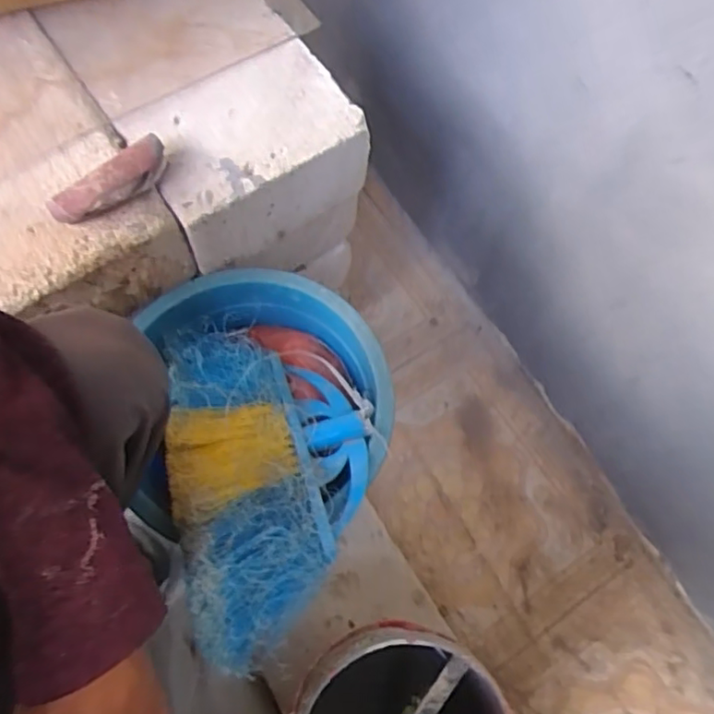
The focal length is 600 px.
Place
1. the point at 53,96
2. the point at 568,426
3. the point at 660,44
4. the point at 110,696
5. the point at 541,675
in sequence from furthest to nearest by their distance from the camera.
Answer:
the point at 568,426 → the point at 541,675 → the point at 53,96 → the point at 660,44 → the point at 110,696

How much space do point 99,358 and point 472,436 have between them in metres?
0.621

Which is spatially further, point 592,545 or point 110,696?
point 592,545

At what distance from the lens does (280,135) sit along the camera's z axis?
0.550 meters

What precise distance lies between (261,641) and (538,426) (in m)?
0.589

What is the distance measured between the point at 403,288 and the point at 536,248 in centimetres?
27.1

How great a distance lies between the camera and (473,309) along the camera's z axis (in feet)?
3.104

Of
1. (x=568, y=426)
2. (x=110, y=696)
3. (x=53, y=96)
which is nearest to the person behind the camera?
(x=110, y=696)

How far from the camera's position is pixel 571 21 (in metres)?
0.526

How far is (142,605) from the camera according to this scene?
12.39 inches

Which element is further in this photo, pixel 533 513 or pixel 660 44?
pixel 533 513

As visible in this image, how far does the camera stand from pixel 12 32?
0.561 metres

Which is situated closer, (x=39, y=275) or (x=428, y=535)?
(x=39, y=275)

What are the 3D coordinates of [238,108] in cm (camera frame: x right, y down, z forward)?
(-10.9, -22.8, 55.3)

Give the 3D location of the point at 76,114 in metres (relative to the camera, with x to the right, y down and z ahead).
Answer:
(-0.250, -0.215, 0.535)

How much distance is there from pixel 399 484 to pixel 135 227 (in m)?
0.507

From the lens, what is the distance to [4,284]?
0.479 meters

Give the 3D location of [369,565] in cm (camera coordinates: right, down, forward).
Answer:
(1.5, 24.4, 70.2)

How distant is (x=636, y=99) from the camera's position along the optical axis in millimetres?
500

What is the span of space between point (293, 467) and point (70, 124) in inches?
14.08

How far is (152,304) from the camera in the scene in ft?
1.844

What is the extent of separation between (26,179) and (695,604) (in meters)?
0.919

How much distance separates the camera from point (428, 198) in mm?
906
